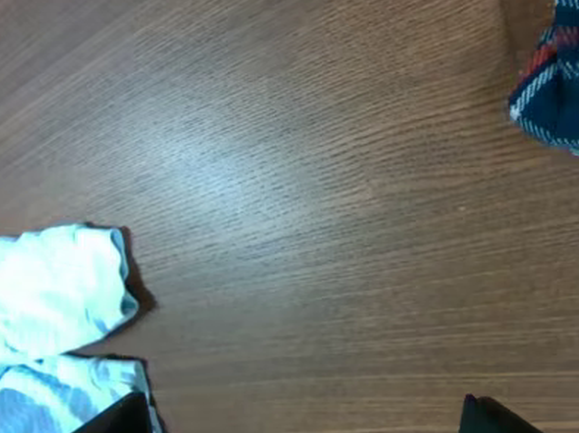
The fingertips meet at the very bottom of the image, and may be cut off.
Q: how far are the fingertips from the cloth @ column 22, row 297? -> Roughly 364 millimeters.
